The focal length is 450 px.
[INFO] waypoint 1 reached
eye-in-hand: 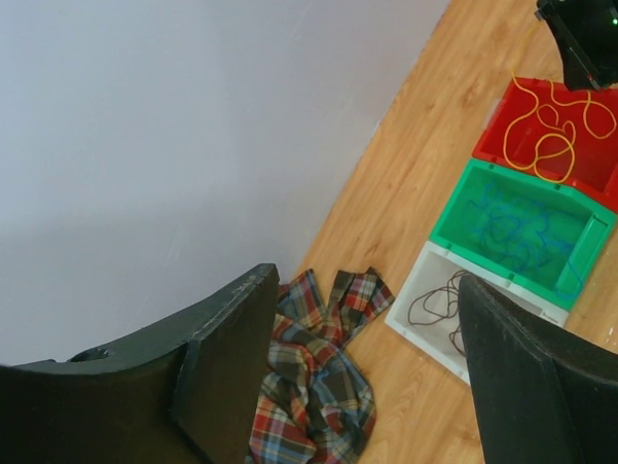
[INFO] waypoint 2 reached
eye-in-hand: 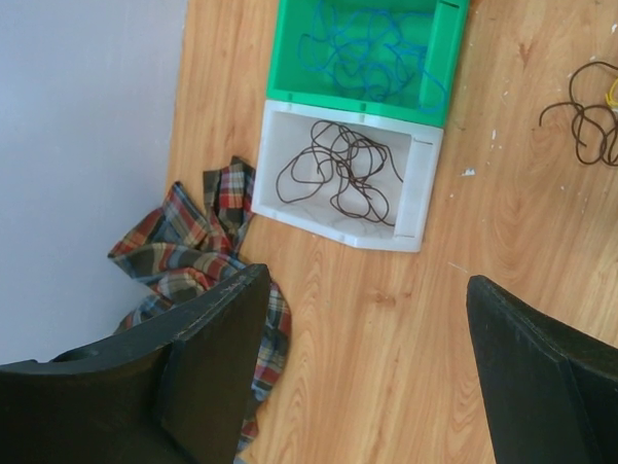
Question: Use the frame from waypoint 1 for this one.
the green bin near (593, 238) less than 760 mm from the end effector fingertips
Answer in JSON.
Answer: {"answer": true}

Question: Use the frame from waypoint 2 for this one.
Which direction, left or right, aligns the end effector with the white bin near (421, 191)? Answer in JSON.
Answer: {"answer": "right"}

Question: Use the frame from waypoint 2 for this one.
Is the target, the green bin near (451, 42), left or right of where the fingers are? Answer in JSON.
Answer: {"answer": "right"}

